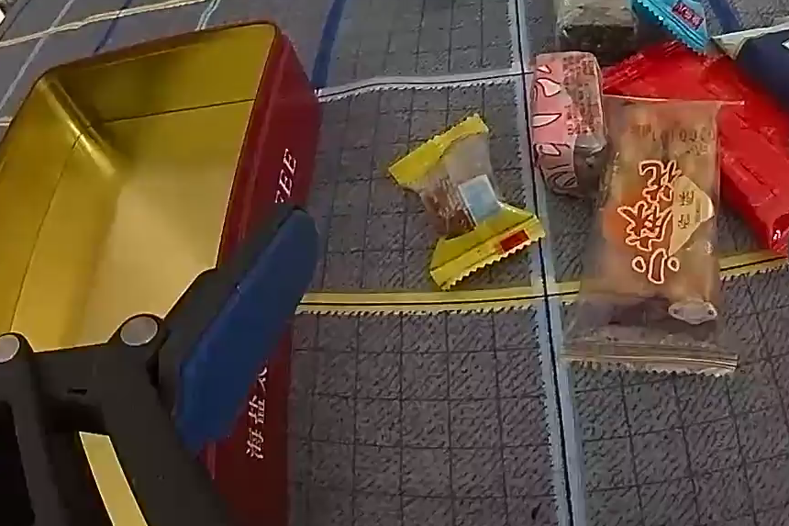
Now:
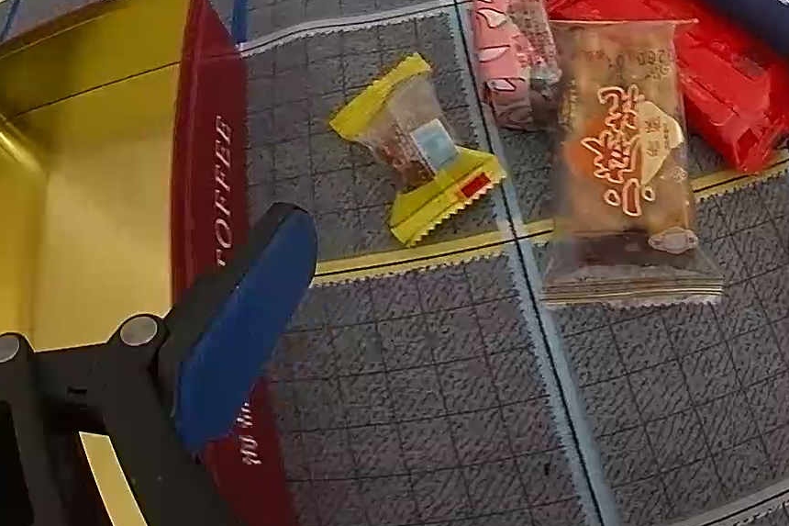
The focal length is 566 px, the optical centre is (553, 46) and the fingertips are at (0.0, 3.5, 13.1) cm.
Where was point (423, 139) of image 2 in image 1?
[469, 192]
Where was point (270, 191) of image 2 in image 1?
[326, 224]
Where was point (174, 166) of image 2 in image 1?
[235, 188]
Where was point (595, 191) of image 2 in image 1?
[624, 257]
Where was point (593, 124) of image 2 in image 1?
[630, 193]
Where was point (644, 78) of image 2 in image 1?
[684, 154]
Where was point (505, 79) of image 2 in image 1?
[552, 144]
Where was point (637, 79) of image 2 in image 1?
[677, 154]
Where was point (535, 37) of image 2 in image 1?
[586, 108]
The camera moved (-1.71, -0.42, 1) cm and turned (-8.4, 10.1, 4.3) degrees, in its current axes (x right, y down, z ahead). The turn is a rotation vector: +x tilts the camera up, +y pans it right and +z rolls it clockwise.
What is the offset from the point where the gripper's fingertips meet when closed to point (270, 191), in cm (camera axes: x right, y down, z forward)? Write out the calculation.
In image 1: (326, 224)
Lens distortion: too large to triangulate
Estimated depth ≈ 18.7 cm
Right of the camera ≈ -10.5 cm
Down from the camera ≈ 5.4 cm
Offset = (right, down, depth) − fingertips = (-10.5, 5.4, 18.7) − (0.0, 3.5, 13.1) = (-10.5, 1.9, 5.6) cm
Between the fingers? no
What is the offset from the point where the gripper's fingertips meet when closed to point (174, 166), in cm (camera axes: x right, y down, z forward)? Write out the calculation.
In image 1: (235, 188)
Lens distortion: too large to triangulate
Estimated depth ≈ 13.8 cm
Right of the camera ≈ -11.2 cm
Down from the camera ≈ 3.6 cm
Offset = (right, down, depth) − fingertips = (-11.2, 3.6, 13.8) − (0.0, 3.5, 13.1) = (-11.2, 0.1, 0.7) cm
Between the fingers? no
